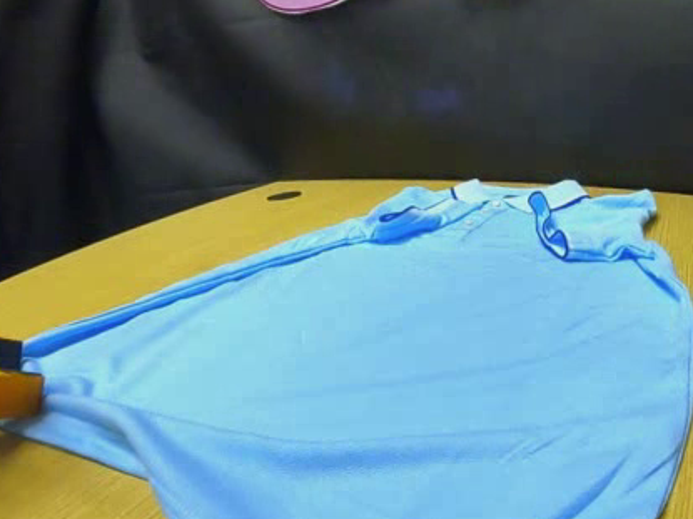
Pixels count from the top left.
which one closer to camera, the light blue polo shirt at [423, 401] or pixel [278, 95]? The light blue polo shirt at [423, 401]
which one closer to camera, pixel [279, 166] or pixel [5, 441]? Pixel [5, 441]
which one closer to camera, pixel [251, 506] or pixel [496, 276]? Pixel [251, 506]
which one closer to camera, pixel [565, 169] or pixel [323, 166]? Pixel [565, 169]
